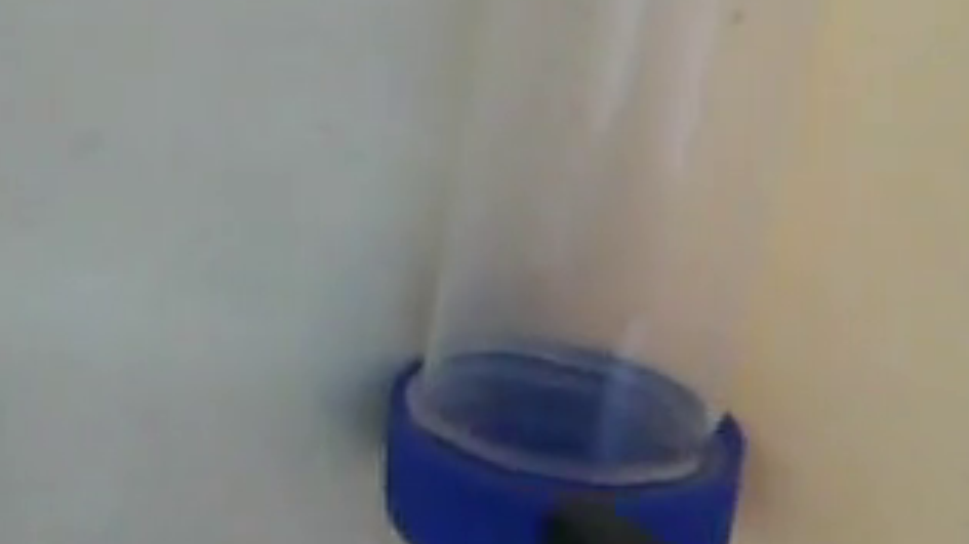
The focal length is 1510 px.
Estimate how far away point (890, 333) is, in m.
0.133
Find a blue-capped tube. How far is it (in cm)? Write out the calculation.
Pixel: (573, 471)
Opposite edges: (482, 20), (793, 81)
Size in the image = sqrt((793 - 482)^2 + (81 - 20)^2) = 317 px
Actual size: about 3.1 cm
Depth = focal length * actual size / size in the image = 1510 * 3.1 / 317 = 14.8 cm
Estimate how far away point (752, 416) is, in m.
0.153
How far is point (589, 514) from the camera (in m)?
0.115
